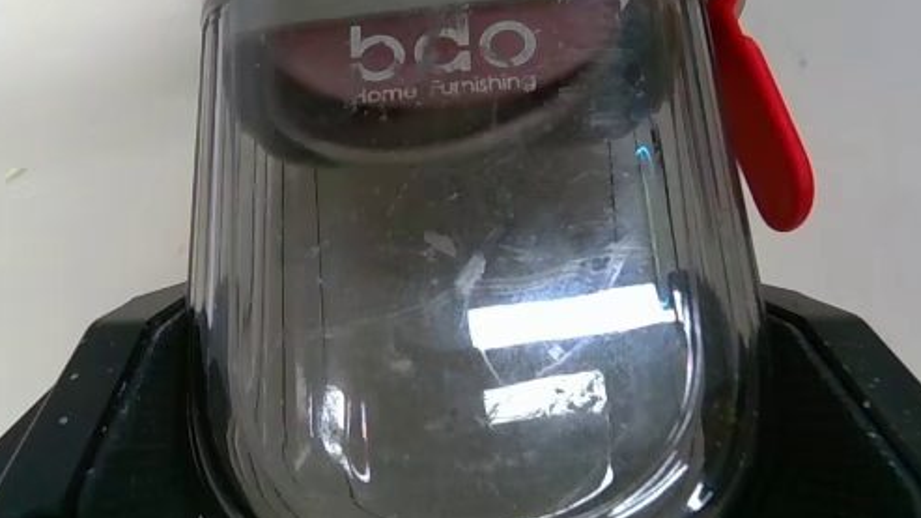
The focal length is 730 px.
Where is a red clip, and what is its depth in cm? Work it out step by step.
Position in the image: (770, 150)
Endpoints: (710, 1), (799, 223)
Size in the image = √((799 - 710)² + (223 - 1)²) = 239 px
Real size ≈ 3.1 cm
Distance = focal length · real size / size in the image = 730 · 3.1 / 239 = 9.5 cm
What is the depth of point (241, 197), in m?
0.086
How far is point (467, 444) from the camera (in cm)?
7.7
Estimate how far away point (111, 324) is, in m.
0.079
